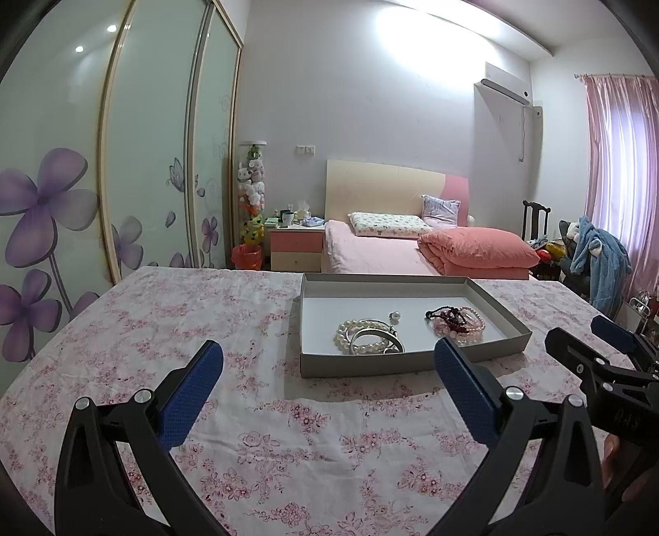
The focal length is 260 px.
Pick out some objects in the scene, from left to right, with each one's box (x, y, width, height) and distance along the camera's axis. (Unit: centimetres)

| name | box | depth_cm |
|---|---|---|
| red trash bin | [231, 244, 32, 26] | 197.0 |
| pink nightstand | [269, 224, 55, 49] | 208.6 |
| gray tray | [300, 273, 231, 105] | 41.3 |
| white patterned pillow | [348, 212, 84, 27] | 194.3 |
| silver bangle | [349, 327, 55, 28] | 29.7 |
| pink folded quilt | [418, 228, 121, 52] | 121.8 |
| white patterned pillow | [421, 195, 39, 35] | 220.5 |

